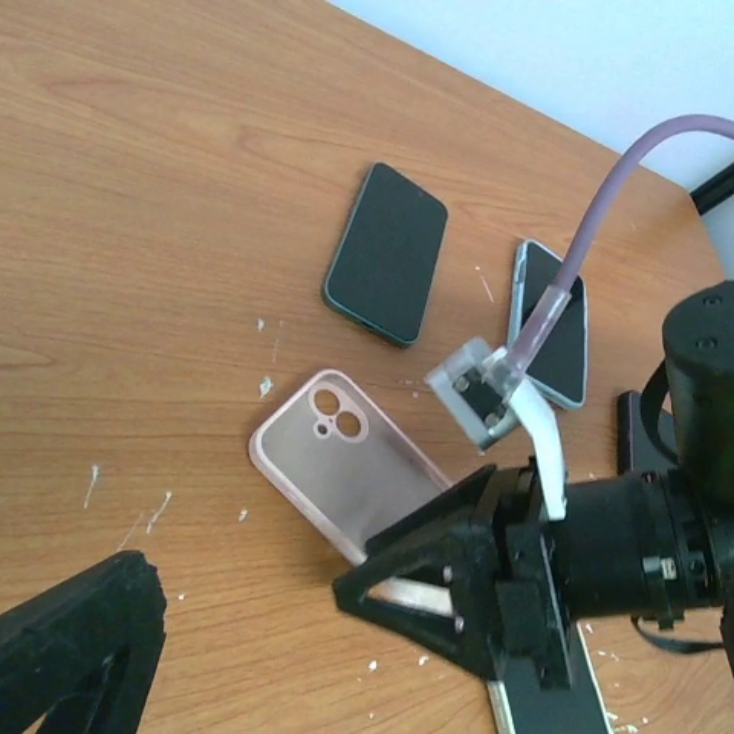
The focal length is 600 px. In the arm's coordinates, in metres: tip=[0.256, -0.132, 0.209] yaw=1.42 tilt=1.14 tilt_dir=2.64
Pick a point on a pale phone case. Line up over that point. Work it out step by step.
Pale phone case: at (352, 480)
Spot straight below the gripper: (134, 690)
Offset right in the image ~ 0.085 m
Offset up in the image ~ 0.107 m
Image right, in the arm's axes = (cos(yaw), sin(yaw)) = (cos(1.42), sin(1.42)) = (0.150, 0.989)
Image up, in the arm's axes = (-sin(yaw), cos(yaw)) = (-0.989, 0.150)
Move = offset right * image right + offset up * image up = 0.085 * (0.150, 0.989) + 0.107 * (-0.989, 0.150) = (-0.093, 0.100) m
New position = tip + move = (0.256, -0.132) + (-0.093, 0.100) = (0.163, -0.032) m
Length of the move = sqrt((-0.093)**2 + 0.100**2) = 0.137 m
Lined up before moving (within 0.02 m)? 0.137 >= 0.02, so no
